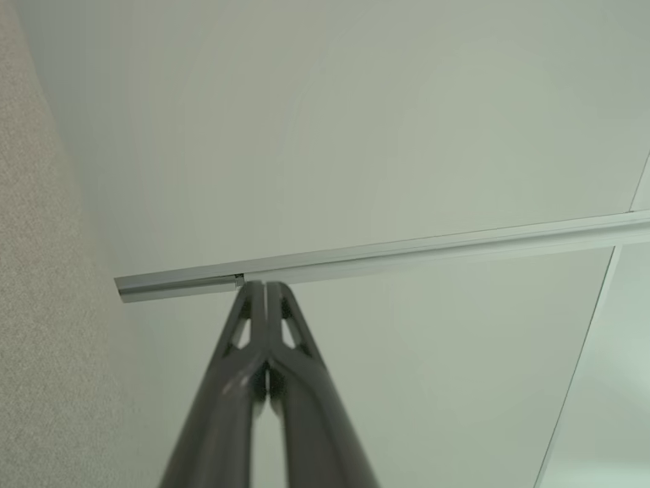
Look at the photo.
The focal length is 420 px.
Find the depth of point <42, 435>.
Roughly 234 mm.
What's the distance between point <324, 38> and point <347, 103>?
approx 87 mm
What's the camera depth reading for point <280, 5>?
Somewhere near 487 mm.
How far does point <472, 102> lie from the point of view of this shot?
Looks like 583 mm.
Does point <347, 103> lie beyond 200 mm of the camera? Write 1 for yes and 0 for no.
1
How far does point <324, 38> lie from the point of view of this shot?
514 mm from the camera.
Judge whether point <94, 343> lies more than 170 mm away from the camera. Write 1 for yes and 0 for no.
1
